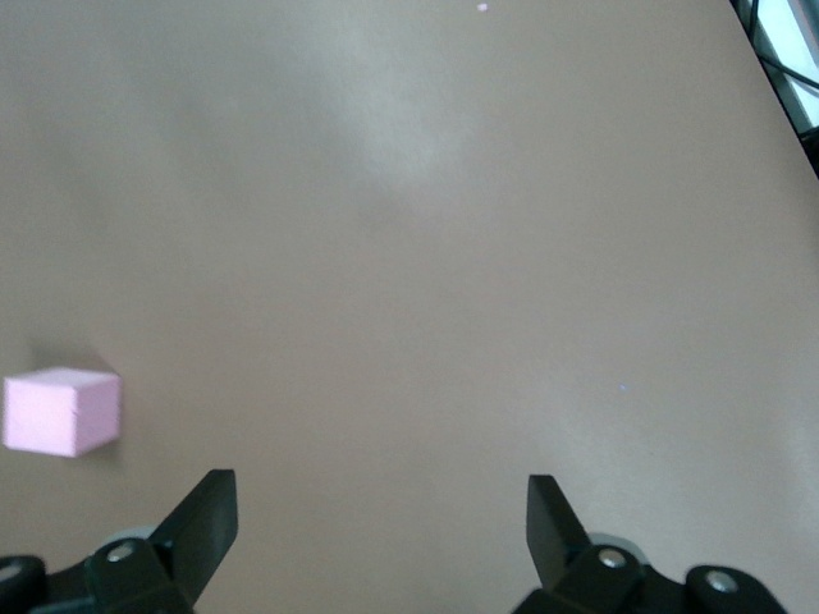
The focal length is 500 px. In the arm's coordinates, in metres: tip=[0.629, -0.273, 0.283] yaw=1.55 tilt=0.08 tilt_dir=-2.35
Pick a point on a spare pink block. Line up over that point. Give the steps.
Spare pink block: pixel (62, 411)
Going straight down, the gripper lands at: (422, 370)
Offset right in the image ~ -0.307 m
Offset up in the image ~ -0.024 m
Image right, in the arm's axes = (cos(yaw), sin(yaw)) = (cos(1.55), sin(1.55)) = (0.021, 1.000)
Image up, in the arm's axes = (-sin(yaw), cos(yaw)) = (-1.000, 0.021)
Move = offset right * image right + offset up * image up = -0.307 * (0.021, 1.000) + (-0.024) * (-1.000, 0.021) = (0.018, -0.308) m
Target = tip + move = (0.629, -0.273) + (0.018, -0.308) = (0.647, -0.581) m
Distance to move = sqrt(0.018**2 + (-0.308)**2) = 0.309 m
Lined up before the move (within 0.02 m)? 0.309 >= 0.02, so no
